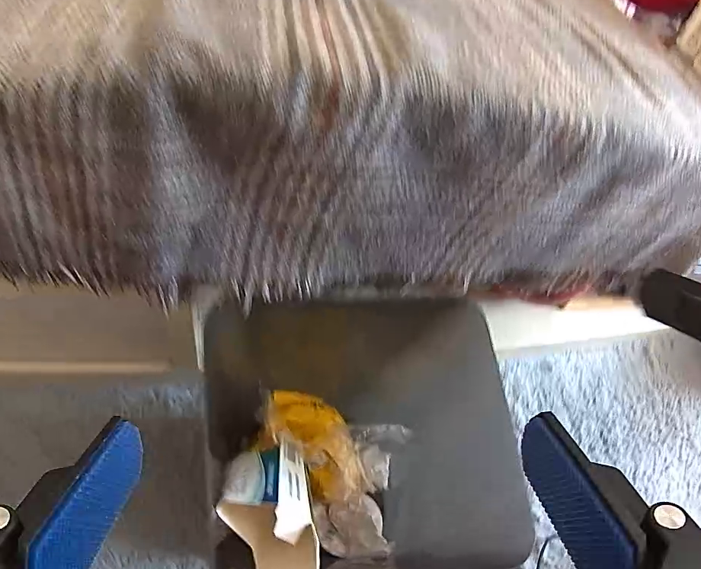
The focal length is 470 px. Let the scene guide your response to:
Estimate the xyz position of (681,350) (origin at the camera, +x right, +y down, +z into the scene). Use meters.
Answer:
(0.610, 0.118, 0.703)

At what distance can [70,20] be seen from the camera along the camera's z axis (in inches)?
6.57

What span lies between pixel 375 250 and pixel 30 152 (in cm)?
19.5

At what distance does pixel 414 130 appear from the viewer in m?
0.205

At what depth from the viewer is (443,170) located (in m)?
0.231

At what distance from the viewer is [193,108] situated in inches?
6.73

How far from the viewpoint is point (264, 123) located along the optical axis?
0.602 feet

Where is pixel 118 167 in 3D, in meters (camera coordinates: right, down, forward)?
(-0.101, -0.052, 0.183)

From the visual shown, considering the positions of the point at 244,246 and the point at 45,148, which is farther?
the point at 244,246

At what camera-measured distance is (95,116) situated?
16.0 cm

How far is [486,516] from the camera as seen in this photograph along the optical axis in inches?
10.16

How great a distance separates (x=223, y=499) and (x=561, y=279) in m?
0.304

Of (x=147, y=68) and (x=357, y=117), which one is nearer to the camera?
(x=147, y=68)

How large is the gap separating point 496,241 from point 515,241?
0.014 m

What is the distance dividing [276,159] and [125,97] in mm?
73

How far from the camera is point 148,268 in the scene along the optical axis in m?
0.244

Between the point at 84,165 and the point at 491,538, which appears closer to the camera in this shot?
the point at 84,165
